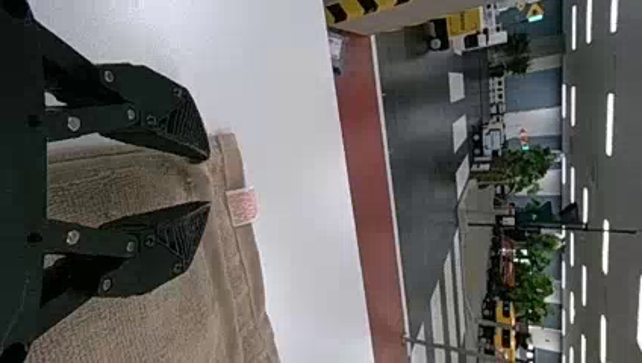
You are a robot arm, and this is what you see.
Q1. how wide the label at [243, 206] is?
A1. Around 2.0 centimeters.

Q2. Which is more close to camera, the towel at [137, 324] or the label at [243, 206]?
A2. The towel.

